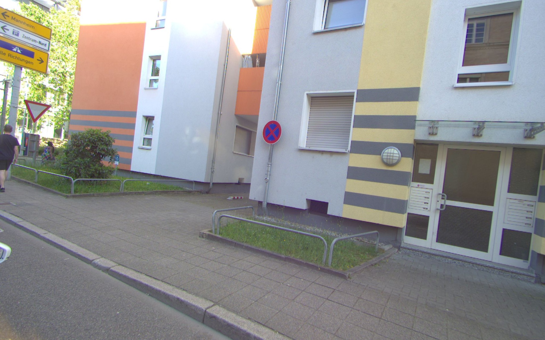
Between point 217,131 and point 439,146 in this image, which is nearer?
point 439,146

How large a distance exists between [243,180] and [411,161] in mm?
10212

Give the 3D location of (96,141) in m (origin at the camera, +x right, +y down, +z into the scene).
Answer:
(-5.78, -1.14, 9.16)

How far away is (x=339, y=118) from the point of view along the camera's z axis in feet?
22.2

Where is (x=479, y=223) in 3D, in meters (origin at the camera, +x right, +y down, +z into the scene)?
(3.97, 0.86, 5.41)

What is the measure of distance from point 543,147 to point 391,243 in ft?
10.1

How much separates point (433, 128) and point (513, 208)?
1.99m

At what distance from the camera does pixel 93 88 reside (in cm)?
1517

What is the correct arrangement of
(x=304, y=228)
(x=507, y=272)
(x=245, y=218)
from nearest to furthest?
1. (x=507, y=272)
2. (x=304, y=228)
3. (x=245, y=218)

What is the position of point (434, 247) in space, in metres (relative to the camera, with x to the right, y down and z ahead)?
(3.33, 1.39, 5.80)

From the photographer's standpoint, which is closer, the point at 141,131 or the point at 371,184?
the point at 371,184

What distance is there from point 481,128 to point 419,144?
111 centimetres

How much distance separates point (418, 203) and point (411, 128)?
5.06 ft

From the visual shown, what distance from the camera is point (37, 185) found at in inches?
352

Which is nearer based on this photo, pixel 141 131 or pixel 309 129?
pixel 309 129

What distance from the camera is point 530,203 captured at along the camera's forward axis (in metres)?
5.07

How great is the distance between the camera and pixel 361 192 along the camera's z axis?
20.2ft

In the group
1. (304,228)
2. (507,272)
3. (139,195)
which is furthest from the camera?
(139,195)

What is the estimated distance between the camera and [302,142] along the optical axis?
7.02 metres

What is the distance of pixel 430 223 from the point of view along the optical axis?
580 centimetres

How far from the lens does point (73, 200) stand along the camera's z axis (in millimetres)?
7737

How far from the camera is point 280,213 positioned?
7.27 m

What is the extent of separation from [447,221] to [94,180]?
32.5ft
